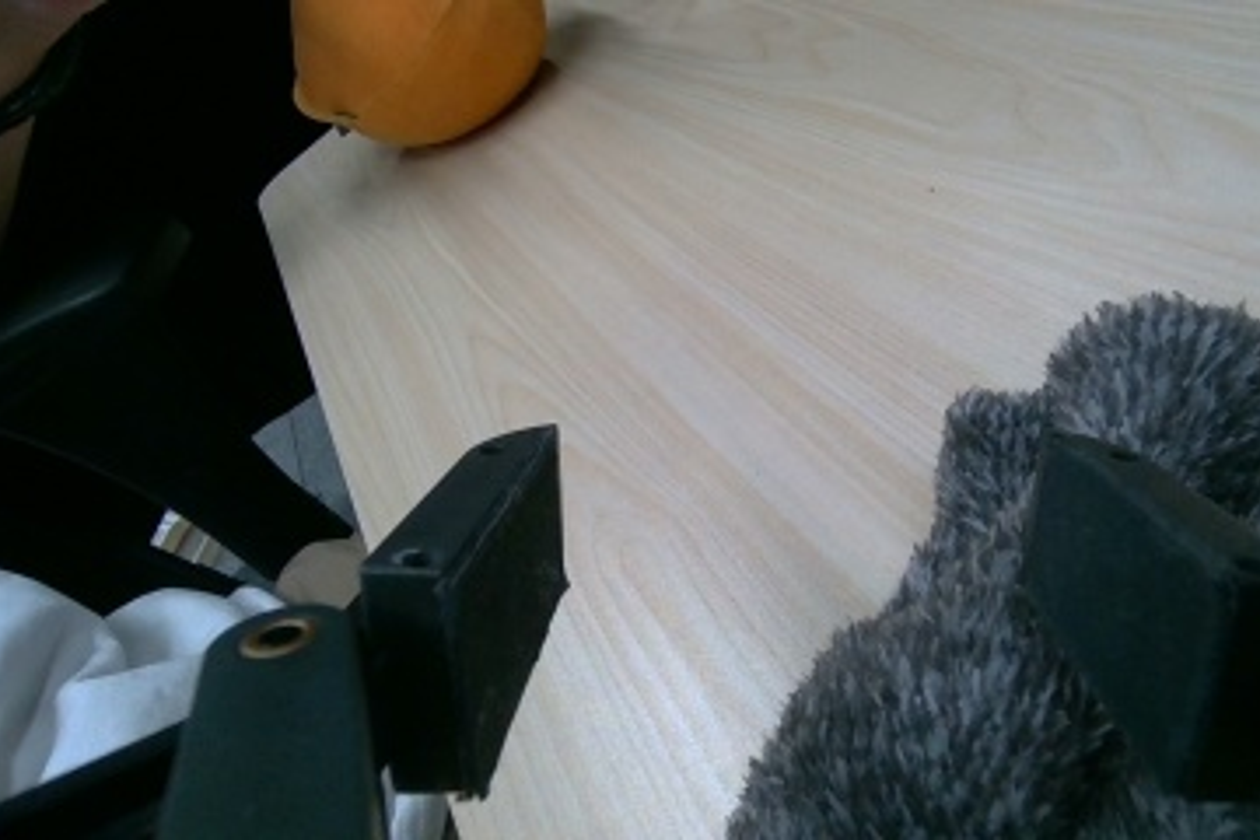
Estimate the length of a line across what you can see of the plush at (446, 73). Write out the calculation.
Real size ≈ 11.7 cm
Edges: (299, 73), (533, 73)
Size in the image = 533 − 299 = 234 px
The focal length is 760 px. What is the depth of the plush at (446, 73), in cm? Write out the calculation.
Distance = focal length × real size ÷ size in the image = 760 × 11.7 ÷ 234 = 38.0 cm
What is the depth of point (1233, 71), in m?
0.198
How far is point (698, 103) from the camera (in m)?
0.323
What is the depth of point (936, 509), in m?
0.155
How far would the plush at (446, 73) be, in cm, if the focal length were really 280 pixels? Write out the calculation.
Distance = focal length × real size ÷ size in the image = 280 × 11.7 ÷ 234 = 14.0 cm
